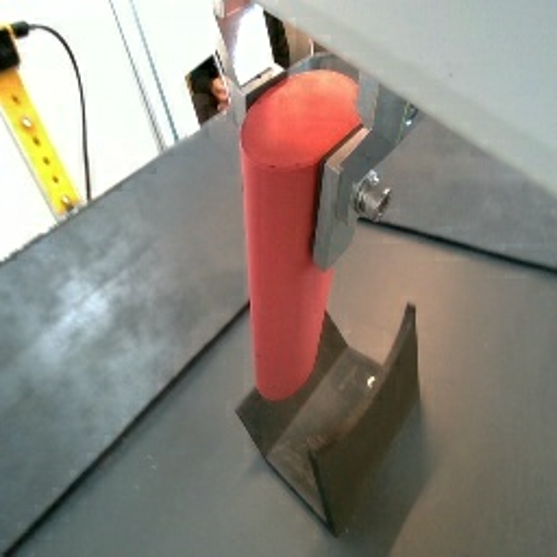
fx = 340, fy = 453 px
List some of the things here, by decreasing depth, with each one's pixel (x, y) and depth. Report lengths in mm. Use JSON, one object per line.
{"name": "yellow perforated bar", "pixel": [59, 192], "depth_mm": 456}
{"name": "dark metal bracket", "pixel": [331, 438], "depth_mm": 222}

